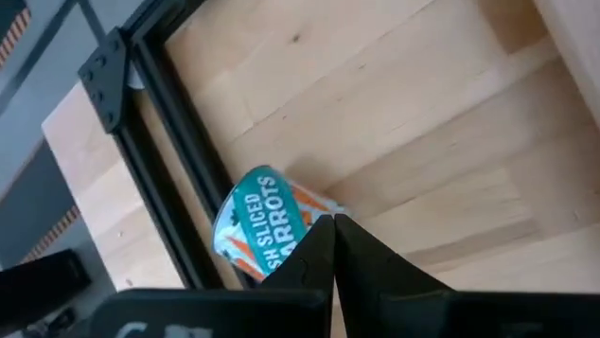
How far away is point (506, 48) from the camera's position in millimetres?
160

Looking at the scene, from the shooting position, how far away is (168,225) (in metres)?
0.26

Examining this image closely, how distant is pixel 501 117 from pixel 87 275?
2.52 meters

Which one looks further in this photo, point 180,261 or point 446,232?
point 180,261

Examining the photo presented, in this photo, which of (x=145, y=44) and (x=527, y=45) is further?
(x=145, y=44)

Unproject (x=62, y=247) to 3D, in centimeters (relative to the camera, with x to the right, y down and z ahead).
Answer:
(-161.7, 53.6, 207.5)

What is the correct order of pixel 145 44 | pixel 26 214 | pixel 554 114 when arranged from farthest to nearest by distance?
pixel 26 214 → pixel 145 44 → pixel 554 114

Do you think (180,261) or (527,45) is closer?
(527,45)

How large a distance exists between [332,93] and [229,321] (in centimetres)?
18.1

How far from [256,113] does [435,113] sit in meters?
0.12

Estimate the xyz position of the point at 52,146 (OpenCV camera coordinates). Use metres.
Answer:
(-0.274, -0.025, 0.338)

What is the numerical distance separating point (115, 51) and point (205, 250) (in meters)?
0.18

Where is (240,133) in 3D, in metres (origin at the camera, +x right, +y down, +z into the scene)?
(-0.045, -0.027, 0.233)

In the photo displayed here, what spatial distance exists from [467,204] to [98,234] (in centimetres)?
34.7

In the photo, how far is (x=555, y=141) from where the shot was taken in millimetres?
157

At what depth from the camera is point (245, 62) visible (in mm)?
224

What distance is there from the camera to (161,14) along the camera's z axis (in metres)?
0.23

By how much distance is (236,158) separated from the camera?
23.8 cm

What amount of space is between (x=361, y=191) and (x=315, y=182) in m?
0.03

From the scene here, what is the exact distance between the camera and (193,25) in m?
0.24

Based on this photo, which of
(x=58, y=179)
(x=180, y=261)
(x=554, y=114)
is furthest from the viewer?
(x=58, y=179)

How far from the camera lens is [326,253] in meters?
0.07

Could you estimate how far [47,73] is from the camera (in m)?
1.92
